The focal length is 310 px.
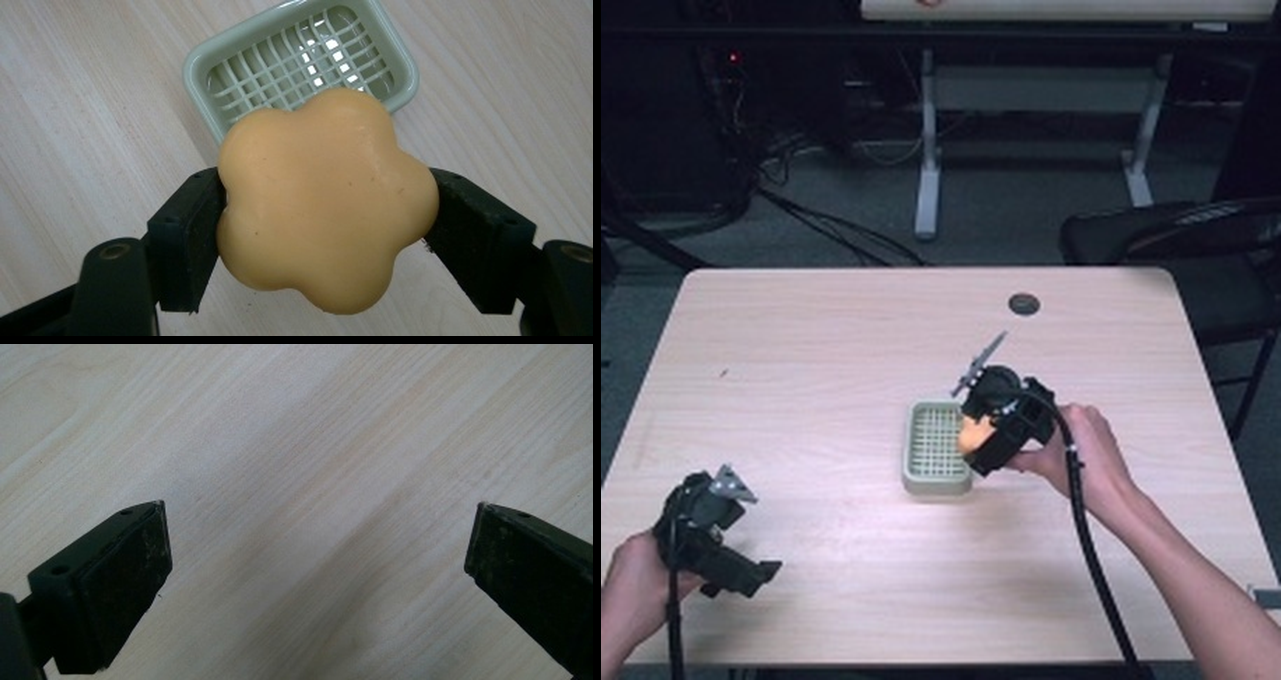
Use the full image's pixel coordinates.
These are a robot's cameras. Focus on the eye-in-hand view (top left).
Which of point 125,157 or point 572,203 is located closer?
point 125,157

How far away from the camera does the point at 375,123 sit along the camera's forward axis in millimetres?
77

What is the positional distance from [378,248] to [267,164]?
1.34 inches

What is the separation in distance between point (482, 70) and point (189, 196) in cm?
22.7

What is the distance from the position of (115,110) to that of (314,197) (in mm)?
167

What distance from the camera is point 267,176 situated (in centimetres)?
7.6

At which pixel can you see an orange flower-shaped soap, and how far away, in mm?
(325, 210), 75 mm

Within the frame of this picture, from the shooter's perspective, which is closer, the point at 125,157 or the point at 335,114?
the point at 335,114

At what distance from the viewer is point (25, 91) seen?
0.601 feet

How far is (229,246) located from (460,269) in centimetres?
6.0

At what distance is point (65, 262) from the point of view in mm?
176

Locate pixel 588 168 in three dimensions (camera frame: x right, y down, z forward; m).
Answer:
(0.213, 0.001, 0.220)

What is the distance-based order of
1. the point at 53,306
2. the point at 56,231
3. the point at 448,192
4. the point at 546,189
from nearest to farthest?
the point at 53,306 < the point at 448,192 < the point at 56,231 < the point at 546,189

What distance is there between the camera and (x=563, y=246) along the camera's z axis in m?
0.063

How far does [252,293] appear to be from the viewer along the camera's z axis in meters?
0.186

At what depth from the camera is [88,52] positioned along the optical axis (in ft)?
0.619

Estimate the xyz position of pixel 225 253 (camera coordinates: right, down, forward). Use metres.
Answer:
(-0.019, 0.023, 0.080)

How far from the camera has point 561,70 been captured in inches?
8.85
